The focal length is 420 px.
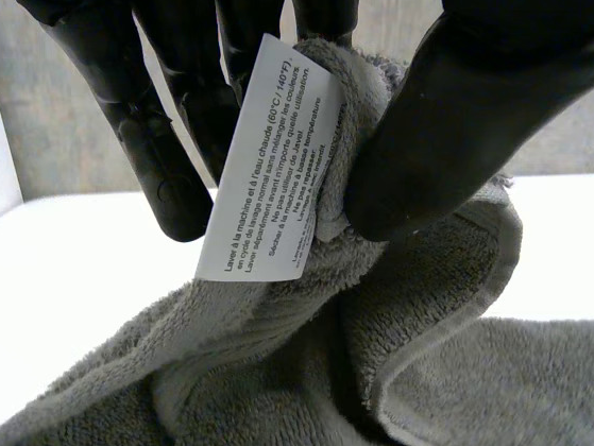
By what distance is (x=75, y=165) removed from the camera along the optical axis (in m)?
0.638

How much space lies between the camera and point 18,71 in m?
0.587

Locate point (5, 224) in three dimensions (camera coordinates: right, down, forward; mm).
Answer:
(-369, 2, 537)

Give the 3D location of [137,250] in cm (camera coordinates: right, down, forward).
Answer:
(-18.0, 3.1, 47.6)

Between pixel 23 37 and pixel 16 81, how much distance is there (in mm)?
59

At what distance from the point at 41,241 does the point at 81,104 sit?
0.748ft

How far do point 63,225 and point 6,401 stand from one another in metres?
0.306

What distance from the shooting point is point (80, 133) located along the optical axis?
624 mm

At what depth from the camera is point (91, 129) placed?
624mm

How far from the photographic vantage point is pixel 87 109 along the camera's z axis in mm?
615

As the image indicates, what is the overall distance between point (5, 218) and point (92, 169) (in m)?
0.135

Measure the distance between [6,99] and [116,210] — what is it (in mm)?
220

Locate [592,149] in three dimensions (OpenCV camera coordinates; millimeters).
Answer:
(546, -137, 750)

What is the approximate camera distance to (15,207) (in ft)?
1.946

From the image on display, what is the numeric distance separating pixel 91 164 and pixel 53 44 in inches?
6.62

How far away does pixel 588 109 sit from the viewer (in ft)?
2.371

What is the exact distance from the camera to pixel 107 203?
60.9cm

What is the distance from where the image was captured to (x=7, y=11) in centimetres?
56.2
